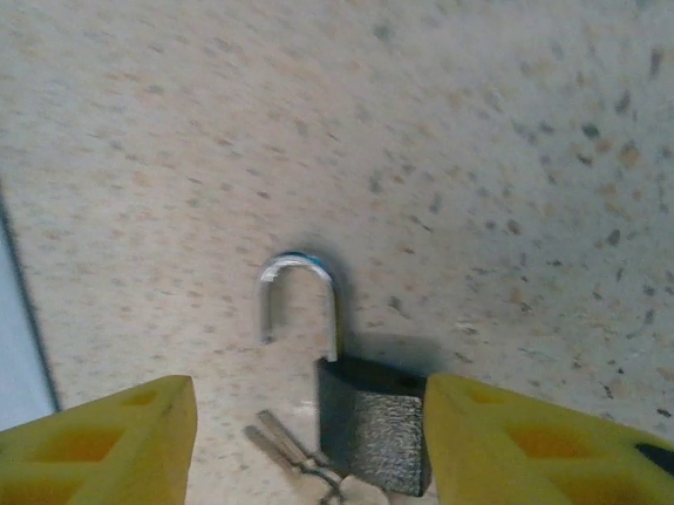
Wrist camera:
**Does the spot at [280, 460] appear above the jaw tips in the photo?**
no

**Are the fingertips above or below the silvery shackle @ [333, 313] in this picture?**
below

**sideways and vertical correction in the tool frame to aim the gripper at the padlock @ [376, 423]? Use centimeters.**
right 1.8 / down 2.6

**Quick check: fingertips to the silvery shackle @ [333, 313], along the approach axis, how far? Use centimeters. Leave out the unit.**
3.6

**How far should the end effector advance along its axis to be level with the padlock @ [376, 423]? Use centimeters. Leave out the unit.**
1.6

